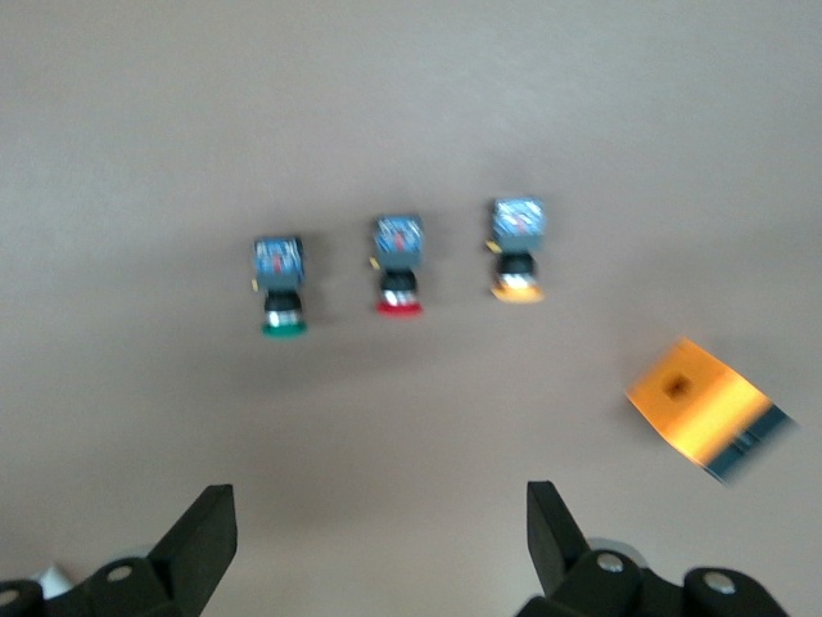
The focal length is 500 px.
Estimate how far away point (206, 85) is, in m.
0.36
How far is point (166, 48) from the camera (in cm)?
35.8
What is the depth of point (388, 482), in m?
0.47
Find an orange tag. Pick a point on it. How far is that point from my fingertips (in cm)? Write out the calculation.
Where the fingertips would meet: at (381, 491), depth ~ 16.4 cm
Orange tag: at (700, 406), depth ~ 36.2 cm
Forward = object depth - fingertip depth = 36.2 - 16.4 = 19.8 cm
Right of the fingertips ~ 22.1 cm
Down from the fingertips ~ 1.1 cm
Straight-line distance = sqrt(forward**2 + right**2 + down**2) = sqrt(19.8**2 + 22.1**2 + 1.1**2) = 29.7 cm
